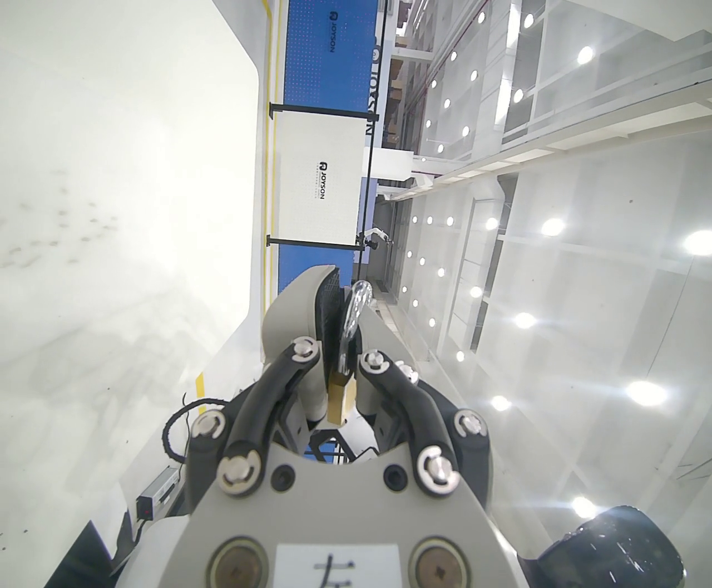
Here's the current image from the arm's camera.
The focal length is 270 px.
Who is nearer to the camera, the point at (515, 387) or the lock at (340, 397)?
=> The lock at (340, 397)
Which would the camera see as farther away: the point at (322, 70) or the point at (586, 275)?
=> The point at (586, 275)
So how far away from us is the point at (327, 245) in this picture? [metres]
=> 3.25 metres
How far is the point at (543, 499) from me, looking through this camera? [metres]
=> 3.97 metres
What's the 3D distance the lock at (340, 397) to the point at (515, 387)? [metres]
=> 5.62 metres
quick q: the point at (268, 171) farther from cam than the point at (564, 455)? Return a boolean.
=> False
